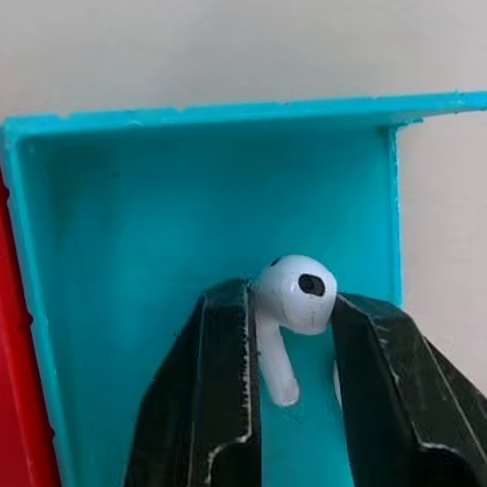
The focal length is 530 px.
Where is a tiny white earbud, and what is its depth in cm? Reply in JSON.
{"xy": [295, 288], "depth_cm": 9.6}
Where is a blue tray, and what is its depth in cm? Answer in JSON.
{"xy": [142, 206], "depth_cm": 10.6}
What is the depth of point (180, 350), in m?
0.075
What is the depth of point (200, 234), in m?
0.110
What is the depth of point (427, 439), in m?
0.062
